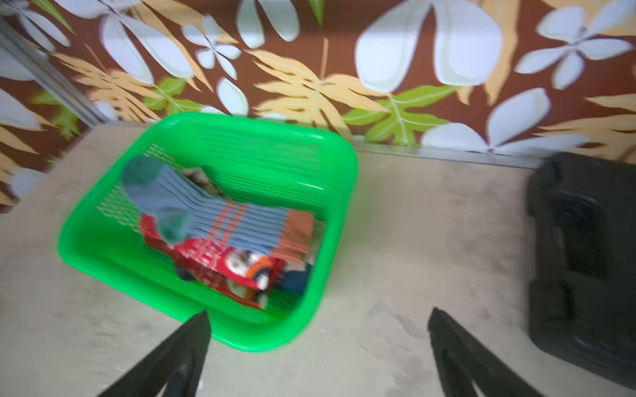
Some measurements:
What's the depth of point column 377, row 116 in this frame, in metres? approx. 0.407 metres
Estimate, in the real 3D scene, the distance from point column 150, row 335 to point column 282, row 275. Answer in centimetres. approx. 20.1 centimetres
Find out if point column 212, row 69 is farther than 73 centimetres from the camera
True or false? false
